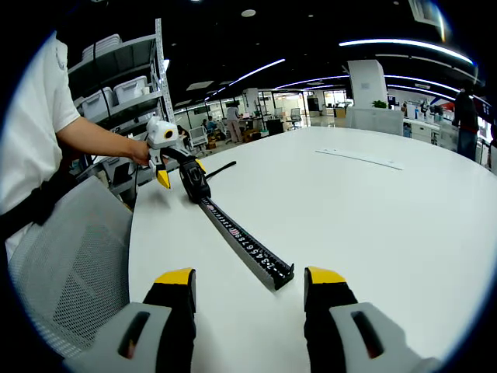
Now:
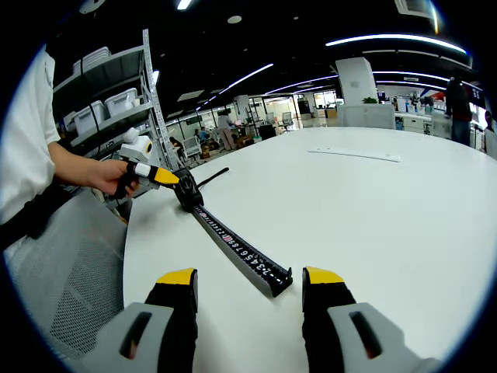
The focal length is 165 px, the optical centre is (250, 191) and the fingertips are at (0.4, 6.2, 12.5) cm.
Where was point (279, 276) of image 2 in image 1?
[281, 271]
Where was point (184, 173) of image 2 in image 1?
[193, 165]
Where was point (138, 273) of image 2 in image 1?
[143, 264]
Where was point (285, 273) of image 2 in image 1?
[287, 269]
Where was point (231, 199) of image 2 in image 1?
[238, 193]
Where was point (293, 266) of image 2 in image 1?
[295, 262]
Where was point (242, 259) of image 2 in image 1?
[248, 253]
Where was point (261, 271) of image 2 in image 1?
[265, 265]
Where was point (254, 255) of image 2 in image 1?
[259, 249]
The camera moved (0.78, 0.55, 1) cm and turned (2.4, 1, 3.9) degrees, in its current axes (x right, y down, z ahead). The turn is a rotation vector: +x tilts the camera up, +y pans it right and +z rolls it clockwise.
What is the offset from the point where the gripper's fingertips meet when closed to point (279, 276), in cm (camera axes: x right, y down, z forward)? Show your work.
In image 1: (281, 271)
Lens distortion: too large to triangulate
Depth by eye ≈ 13.0 cm
Right of the camera ≈ 2.5 cm
Down from the camera ≈ 7.5 cm
Offset = (right, down, depth) − fingertips = (2.5, 7.5, 13.0) − (0.4, 6.2, 12.5) = (2.1, 1.3, 0.5) cm
If I closed now, would that point be between the fingertips? maybe
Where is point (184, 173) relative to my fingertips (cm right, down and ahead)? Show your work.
In image 1: (193, 165)
Lens distortion: small
With the camera's turn undone = (193, 165) rotated by (-2.4, -1, -3.9) degrees = (189, 176)
Shift in x = 189 − 184 = 5 px, too small to triangulate
Depth by eye ≈ 31.9 cm
Right of the camera ≈ -13.8 cm
Down from the camera ≈ -3.8 cm
Offset = (right, down, depth) − fingertips = (-13.8, -3.8, 31.9) − (0.4, 6.2, 12.5) = (-14.2, -10.0, 19.4) cm
If I closed now, would that point be between the fingertips? no
